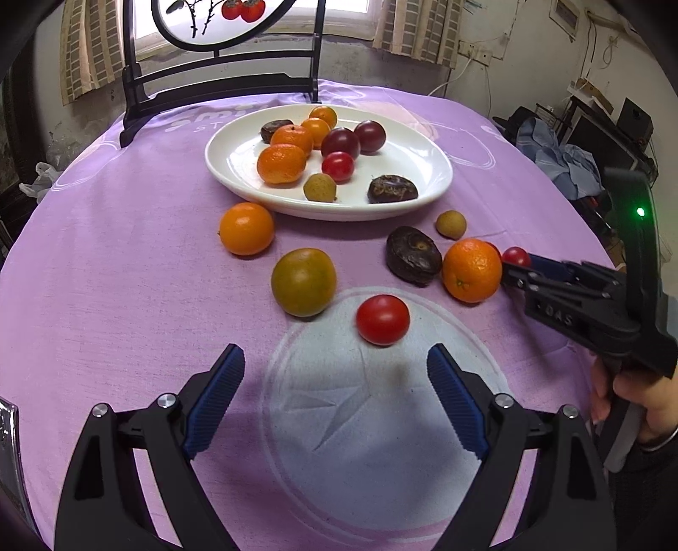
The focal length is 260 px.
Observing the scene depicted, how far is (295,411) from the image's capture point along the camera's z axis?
0.124m

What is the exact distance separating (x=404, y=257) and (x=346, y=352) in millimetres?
74

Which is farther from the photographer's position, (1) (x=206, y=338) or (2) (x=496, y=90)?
(2) (x=496, y=90)

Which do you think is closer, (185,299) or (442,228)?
(185,299)

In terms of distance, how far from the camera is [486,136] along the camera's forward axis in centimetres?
39.2

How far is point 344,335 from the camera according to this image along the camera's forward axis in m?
0.154

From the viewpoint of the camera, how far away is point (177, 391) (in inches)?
4.67

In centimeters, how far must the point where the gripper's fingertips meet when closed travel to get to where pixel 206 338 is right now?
7.8

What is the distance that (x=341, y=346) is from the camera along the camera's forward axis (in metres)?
0.149

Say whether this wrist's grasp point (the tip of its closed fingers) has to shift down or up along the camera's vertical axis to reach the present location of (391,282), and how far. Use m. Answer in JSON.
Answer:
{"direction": "up", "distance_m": 0.032}

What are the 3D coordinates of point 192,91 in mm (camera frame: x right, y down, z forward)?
(-254, -332, 321)

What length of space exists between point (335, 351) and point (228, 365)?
6.8 cm

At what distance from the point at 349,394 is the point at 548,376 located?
0.527 ft

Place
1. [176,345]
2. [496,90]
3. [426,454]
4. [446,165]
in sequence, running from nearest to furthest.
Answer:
[426,454] < [176,345] < [446,165] < [496,90]

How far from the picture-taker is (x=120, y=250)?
167 millimetres

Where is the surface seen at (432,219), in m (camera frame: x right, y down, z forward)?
(0.092, -0.056, 0.231)

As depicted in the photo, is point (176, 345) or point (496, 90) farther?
point (496, 90)

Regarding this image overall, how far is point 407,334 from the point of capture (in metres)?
0.158

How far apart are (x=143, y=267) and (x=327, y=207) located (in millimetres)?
148

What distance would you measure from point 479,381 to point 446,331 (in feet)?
0.275

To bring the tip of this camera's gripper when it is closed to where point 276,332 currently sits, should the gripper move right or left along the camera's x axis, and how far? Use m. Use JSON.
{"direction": "left", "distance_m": 0.035}

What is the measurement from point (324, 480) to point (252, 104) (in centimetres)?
50.6

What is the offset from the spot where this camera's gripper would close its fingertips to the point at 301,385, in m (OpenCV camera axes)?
(-0.018, 0.024, 0.003)

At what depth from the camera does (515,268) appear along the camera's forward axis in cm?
16.6

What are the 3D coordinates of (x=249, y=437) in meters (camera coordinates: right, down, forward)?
(-0.044, 0.082, 0.112)

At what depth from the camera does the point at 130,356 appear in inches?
4.82

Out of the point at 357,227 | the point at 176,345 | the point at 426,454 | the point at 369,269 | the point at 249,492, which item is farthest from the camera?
the point at 357,227
